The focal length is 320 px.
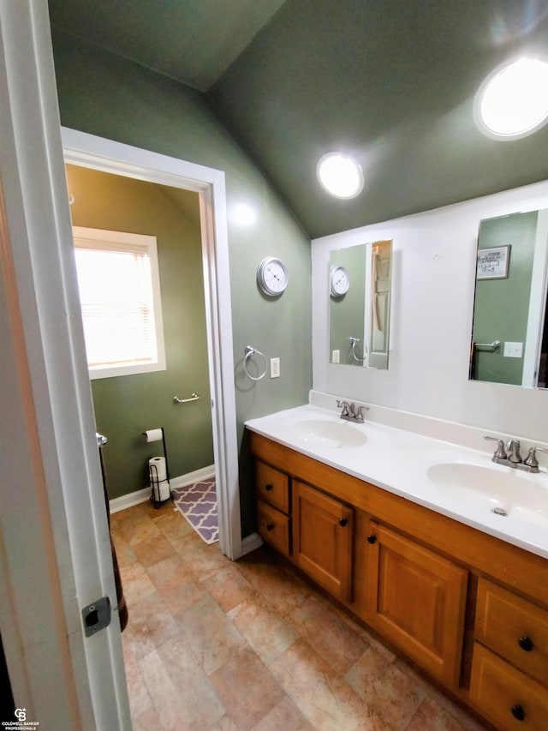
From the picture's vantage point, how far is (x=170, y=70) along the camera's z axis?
1391 millimetres

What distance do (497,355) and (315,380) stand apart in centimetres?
107

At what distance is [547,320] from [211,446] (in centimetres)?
251

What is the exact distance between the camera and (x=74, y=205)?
2092 mm

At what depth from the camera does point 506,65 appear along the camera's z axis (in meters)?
0.99

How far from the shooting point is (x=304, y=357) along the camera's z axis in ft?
7.05

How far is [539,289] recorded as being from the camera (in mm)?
1265

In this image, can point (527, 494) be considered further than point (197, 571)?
No

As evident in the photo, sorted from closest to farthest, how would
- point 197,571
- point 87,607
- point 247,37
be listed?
point 87,607
point 247,37
point 197,571

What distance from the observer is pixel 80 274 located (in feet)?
7.13

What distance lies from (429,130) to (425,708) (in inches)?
85.3

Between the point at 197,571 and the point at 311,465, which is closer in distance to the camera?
the point at 311,465

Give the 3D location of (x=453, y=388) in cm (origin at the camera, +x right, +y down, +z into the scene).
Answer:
(86, 11, 153)

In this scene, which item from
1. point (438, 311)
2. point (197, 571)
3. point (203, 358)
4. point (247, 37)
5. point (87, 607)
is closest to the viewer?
point (87, 607)

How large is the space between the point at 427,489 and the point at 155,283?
222 centimetres

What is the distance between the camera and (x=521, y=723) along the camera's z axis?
3.19 feet

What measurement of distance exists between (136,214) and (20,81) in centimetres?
218

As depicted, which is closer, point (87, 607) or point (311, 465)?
point (87, 607)

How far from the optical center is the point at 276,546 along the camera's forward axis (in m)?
1.85

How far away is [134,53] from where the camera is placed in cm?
130

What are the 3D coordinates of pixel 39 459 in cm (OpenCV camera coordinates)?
(-32, 13, 44)

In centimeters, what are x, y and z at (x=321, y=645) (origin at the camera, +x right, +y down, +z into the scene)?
(21, 123, 142)

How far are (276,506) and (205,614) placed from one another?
606 mm
